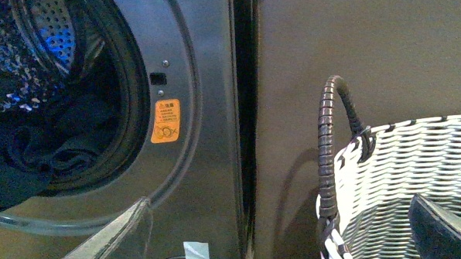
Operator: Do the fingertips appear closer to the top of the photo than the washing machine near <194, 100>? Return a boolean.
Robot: False.
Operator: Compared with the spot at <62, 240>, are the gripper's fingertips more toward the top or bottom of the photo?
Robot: Top.
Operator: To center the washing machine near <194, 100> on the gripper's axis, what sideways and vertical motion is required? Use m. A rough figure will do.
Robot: 0.07m to the left, then 0.08m down.
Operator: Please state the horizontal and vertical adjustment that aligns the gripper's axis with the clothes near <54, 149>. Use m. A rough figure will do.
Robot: 0.29m to the left, then 0.17m down.
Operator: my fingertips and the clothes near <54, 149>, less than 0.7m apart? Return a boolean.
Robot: True
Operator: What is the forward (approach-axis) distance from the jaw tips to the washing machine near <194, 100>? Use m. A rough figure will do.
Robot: 0.27m.
